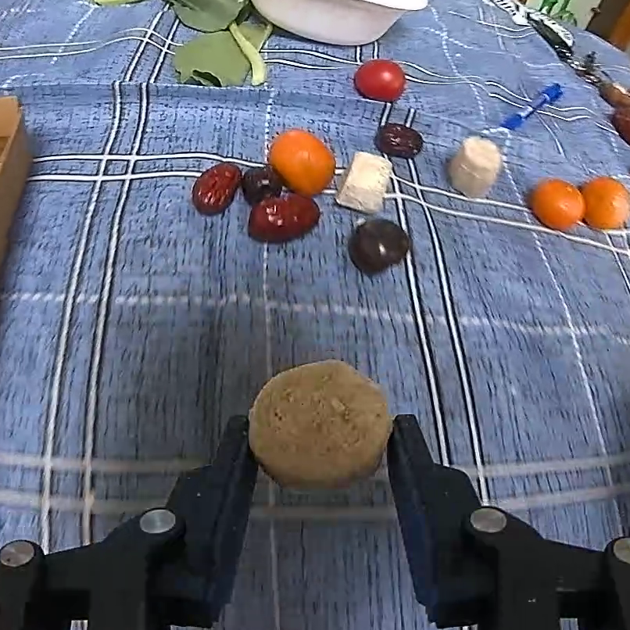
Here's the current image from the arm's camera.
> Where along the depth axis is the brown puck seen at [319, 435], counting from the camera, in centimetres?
10.0 centimetres.
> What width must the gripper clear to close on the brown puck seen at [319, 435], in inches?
1.3 inches.
